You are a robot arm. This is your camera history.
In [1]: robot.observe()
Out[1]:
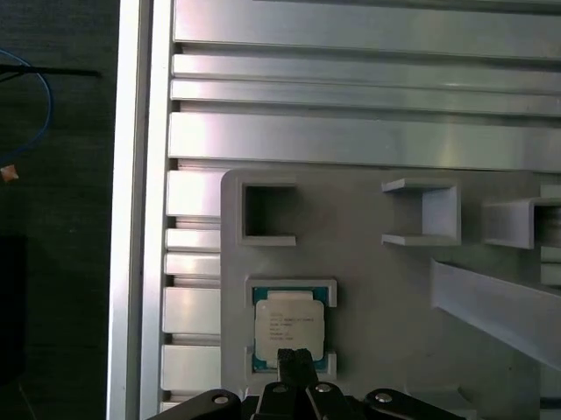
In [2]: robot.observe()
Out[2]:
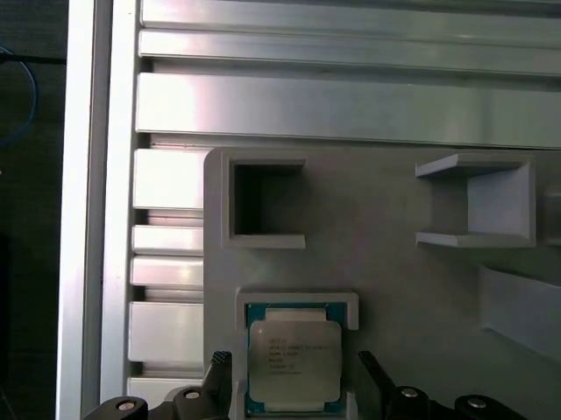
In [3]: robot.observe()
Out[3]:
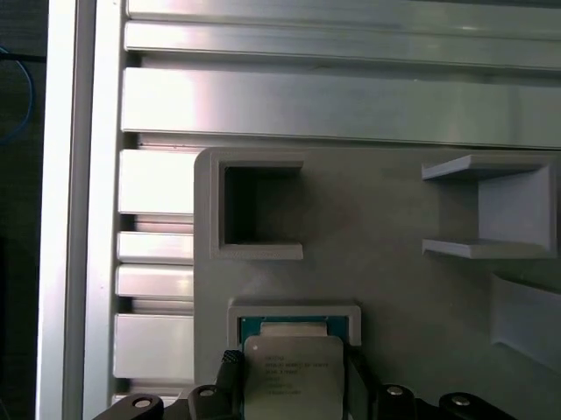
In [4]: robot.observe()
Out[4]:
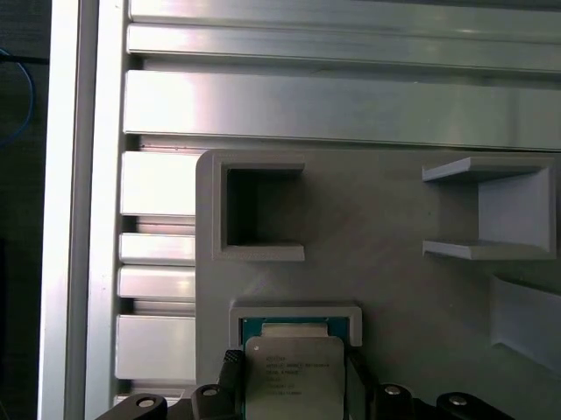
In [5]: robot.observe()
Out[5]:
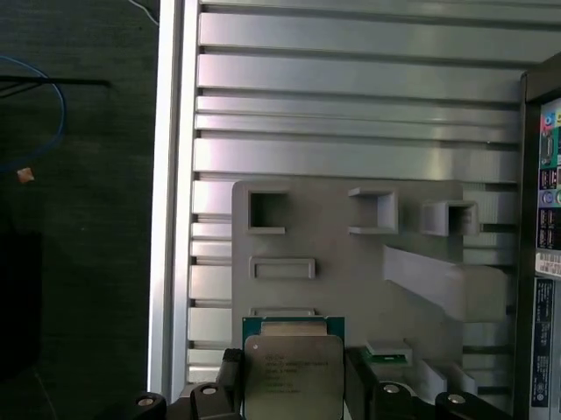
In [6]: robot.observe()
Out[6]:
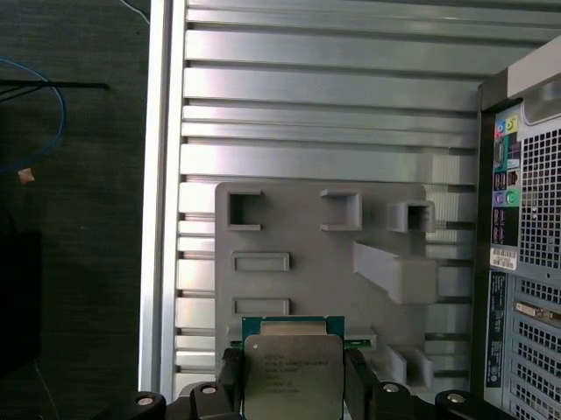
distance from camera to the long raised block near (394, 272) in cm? 22.3
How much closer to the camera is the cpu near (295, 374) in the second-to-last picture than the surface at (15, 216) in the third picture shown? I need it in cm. 86.4
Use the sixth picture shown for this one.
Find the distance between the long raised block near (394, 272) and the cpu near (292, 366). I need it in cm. 11.0
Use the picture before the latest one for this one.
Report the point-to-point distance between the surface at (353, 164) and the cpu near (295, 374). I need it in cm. 22.8
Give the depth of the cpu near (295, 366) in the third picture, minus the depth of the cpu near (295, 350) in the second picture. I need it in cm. -2.3
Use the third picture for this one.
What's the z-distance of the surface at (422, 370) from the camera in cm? 16.4
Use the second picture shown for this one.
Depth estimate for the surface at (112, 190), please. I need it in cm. 17.9
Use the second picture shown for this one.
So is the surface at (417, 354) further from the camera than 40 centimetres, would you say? No
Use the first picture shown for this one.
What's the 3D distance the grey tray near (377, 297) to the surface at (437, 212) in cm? 6.8
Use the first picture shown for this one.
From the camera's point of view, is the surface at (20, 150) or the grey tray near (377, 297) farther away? surface at (20, 150)
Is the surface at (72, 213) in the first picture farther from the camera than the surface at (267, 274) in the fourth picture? Yes
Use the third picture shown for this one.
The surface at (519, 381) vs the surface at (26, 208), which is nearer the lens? surface at (519, 381)
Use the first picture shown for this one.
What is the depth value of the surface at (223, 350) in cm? 23.0
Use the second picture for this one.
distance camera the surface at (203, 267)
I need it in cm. 18.0
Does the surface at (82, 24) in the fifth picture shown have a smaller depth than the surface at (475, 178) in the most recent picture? No
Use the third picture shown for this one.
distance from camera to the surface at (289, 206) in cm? 16.2
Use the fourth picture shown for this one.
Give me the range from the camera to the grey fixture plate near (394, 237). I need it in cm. 16.5
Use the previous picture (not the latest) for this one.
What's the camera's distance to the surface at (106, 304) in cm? 114.6
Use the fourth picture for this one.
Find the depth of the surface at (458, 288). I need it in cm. 16.5
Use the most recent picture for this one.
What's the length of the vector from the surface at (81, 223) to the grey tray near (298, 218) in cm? 108.8
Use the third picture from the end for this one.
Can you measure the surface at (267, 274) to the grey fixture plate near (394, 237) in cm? 6.3
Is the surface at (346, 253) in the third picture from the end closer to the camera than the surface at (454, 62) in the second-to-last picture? Yes
